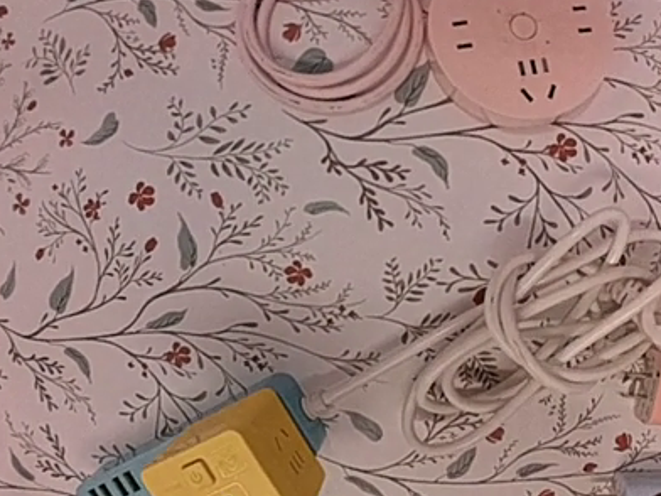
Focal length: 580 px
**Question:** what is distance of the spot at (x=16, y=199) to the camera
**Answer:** 13.6 inches

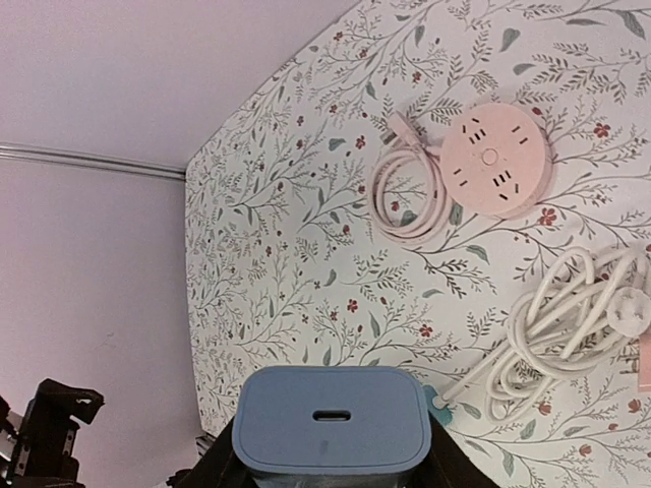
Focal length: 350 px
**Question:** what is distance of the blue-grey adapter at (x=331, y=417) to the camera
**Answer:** 2.7 inches

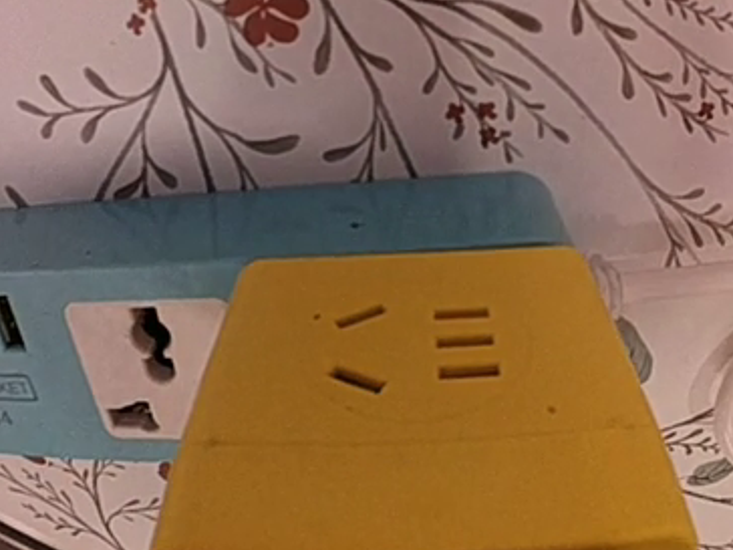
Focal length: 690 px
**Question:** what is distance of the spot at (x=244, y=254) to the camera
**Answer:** 4.8 inches

